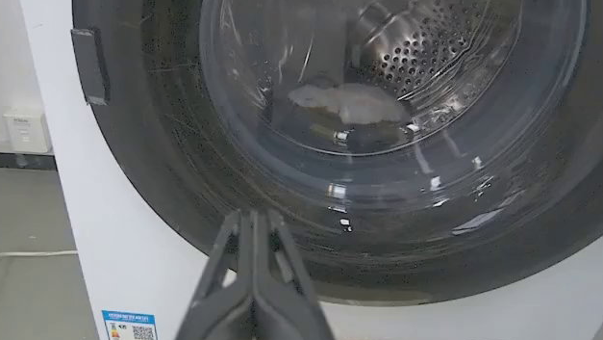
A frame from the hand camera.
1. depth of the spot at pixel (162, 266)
Approximately 20.6in.
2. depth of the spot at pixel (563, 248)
Approximately 17.0in.
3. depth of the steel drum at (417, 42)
Approximately 17.5in.
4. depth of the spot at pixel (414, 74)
Approximately 18.1in.
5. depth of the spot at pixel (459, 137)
Approximately 18.8in.
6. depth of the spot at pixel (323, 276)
Approximately 18.3in.
